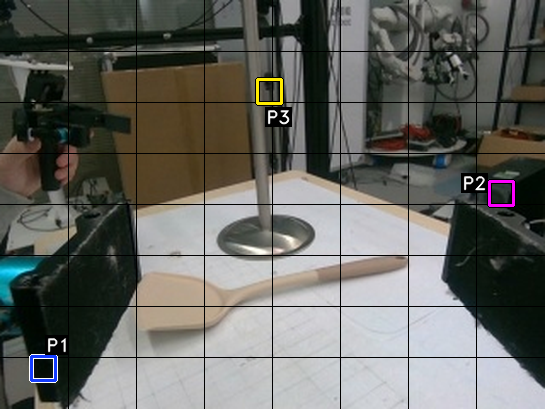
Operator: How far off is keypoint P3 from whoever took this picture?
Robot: Roughly 207.7 cm
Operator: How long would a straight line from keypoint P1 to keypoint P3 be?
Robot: Roughly 212.2 cm
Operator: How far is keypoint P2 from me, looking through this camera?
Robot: Roughly 154.2 cm
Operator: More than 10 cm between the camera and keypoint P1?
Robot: No
